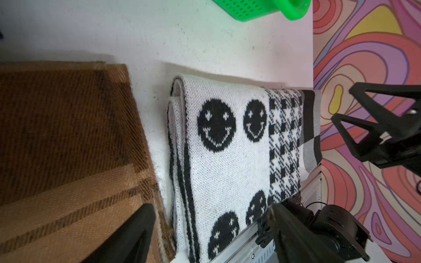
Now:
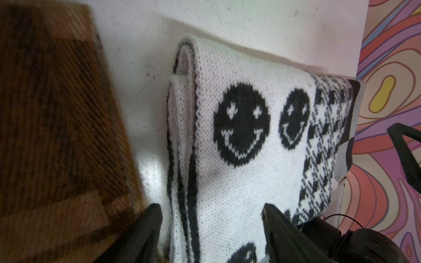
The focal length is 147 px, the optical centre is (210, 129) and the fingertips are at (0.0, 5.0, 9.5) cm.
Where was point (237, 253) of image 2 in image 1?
[222, 217]
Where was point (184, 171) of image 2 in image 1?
[180, 156]
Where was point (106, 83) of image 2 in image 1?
[135, 104]
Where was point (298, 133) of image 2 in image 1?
[260, 130]
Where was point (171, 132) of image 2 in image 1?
[171, 133]
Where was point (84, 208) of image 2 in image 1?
[126, 173]
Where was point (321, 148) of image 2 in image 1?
[282, 142]
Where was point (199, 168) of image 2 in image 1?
[190, 152]
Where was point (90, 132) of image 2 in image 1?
[128, 130]
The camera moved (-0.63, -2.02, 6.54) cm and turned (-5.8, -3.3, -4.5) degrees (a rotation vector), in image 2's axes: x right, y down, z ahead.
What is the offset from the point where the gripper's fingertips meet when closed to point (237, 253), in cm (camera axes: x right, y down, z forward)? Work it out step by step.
In image 1: (222, 217)
Lens distortion: small
Corrected for the turn = (222, 217) rotated by (5.8, 3.3, 4.5) degrees = (224, 199)
Disparity in y = 199 - 253 = -54 px
Pixels from centre = 199 - 129 = 70 px
Depth = (focal length * move down - pixels from centre * move ahead) / disparity = (147 * (-2.02) - 70 * 6.54) / (-54) = (-296.94 - 457.8) / (-54) = -754.74 / (-54) = 14.0 cm
Right of the camera ≈ 2.6 cm
Down from the camera ≈ 11.0 cm
Offset = (right, down, depth) - fingertips = (2.6, 11.0, 14.0) - (0.0, 5.0, 9.5) = (2.6, 6.0, 4.5) cm
Between the fingers? no
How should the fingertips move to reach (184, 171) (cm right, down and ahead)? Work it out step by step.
In image 1: (180, 156)
Lens distortion: small
Corrected for the turn = (180, 156) rotated by (5.8, 3.3, 4.5) degrees = (188, 139)
Disparity in y = 139 - 171 = -32 px
Pixels from centre = 139 - 129 = 10 px
Depth = (focal length * move down - pixels from centre * move ahead) / disparity = (147 * (-2.02) - 10 * 6.54) / (-32) = (-296.94 - 65.4) / (-32) = -362.34 / (-32) = 11.3 cm
Right of the camera ≈ -2.0 cm
Down from the camera ≈ 3.0 cm
Offset = (right, down, depth) - fingertips = (-2.0, 3.0, 11.3) - (0.0, 5.0, 9.5) = (-2.0, -2.0, 1.8) cm
Between the fingers? no
